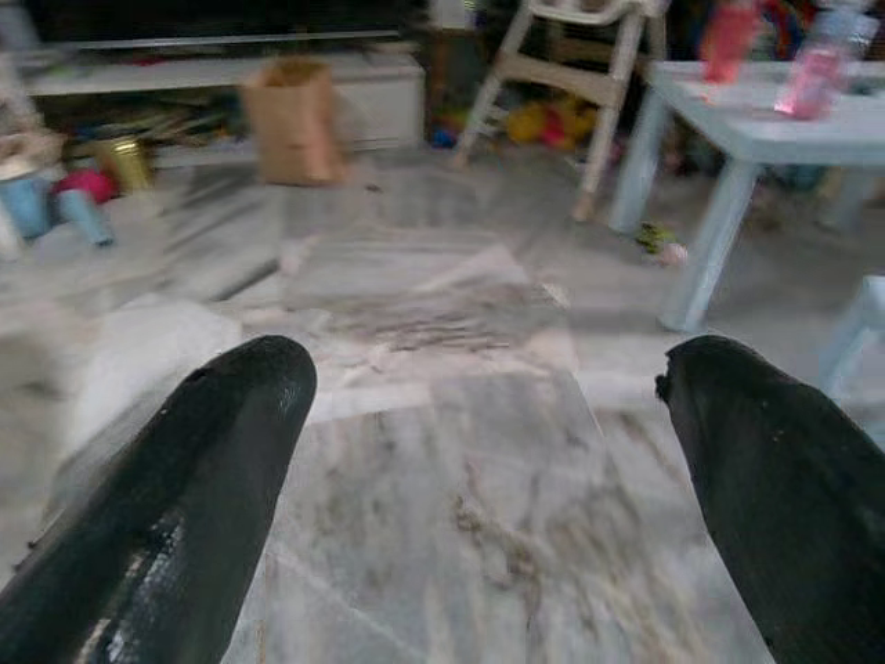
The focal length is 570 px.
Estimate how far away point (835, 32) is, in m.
1.026
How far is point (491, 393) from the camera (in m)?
1.152
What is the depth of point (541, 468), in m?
1.018
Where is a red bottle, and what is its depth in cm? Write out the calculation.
Pixel: (729, 38)
Edges: (707, 33), (749, 47)
Apparent size = sqrt((749 - 707)^2 + (47 - 33)^2) = 44 px
Real size ≈ 9.6 cm
Distance from the camera = focal length * real size / apparent size = 570 * 9.6 / 44 = 124.4 cm
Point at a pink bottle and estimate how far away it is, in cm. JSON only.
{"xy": [812, 75], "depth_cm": 106.8}
